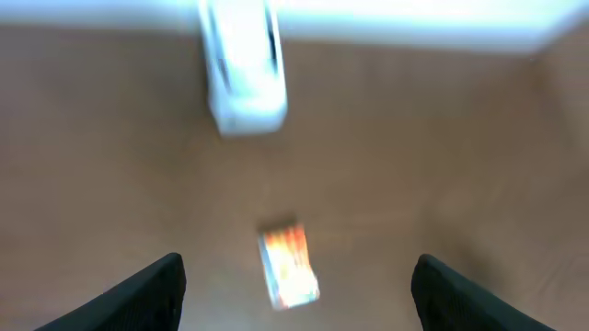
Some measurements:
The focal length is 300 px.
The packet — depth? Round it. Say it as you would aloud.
thirty-two centimetres
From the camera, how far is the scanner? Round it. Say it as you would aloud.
thirty-three centimetres
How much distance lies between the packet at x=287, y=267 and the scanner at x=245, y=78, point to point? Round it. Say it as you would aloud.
twenty-one centimetres
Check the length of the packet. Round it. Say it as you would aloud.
ten centimetres
